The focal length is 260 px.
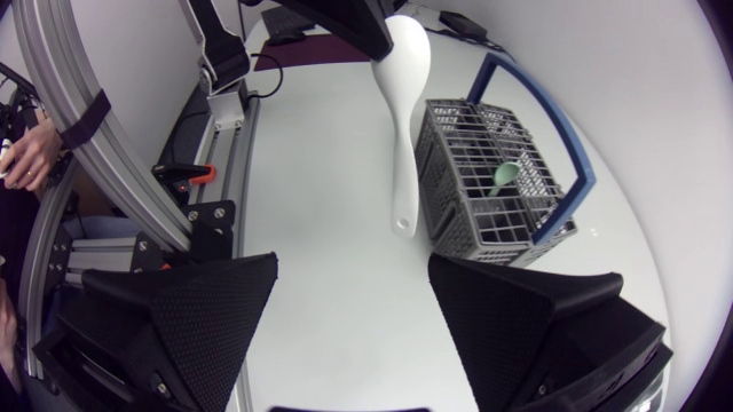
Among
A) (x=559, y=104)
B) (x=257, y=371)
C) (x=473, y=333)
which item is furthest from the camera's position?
(x=559, y=104)

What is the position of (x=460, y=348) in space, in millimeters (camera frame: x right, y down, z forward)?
(37, 55, 75)

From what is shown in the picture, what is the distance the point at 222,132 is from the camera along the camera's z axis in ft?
1.287

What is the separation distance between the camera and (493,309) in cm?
6.2

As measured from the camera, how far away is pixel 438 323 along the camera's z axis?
0.890ft

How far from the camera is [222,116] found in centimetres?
39.5

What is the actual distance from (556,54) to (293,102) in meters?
0.837

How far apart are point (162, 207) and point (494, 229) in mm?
302

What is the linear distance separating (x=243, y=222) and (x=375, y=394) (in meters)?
0.274

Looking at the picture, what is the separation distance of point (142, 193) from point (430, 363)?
32.7 centimetres

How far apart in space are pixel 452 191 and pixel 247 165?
0.992ft

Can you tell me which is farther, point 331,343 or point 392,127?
point 392,127

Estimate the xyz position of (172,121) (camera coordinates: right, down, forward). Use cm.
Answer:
(-158.0, -61.2, 177.8)

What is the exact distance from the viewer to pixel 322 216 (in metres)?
0.353

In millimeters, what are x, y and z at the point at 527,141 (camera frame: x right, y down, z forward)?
(239, -72, 302)

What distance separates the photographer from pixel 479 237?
0.212 m

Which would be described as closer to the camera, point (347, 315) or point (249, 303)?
point (249, 303)

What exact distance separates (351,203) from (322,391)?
251 mm

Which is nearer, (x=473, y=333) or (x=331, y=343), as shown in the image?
(x=473, y=333)

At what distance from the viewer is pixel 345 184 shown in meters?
0.387

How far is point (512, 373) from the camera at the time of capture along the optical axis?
0.047 m

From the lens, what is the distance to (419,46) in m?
0.089

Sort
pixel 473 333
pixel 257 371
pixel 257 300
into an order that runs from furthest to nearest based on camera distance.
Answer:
pixel 257 371 > pixel 257 300 > pixel 473 333
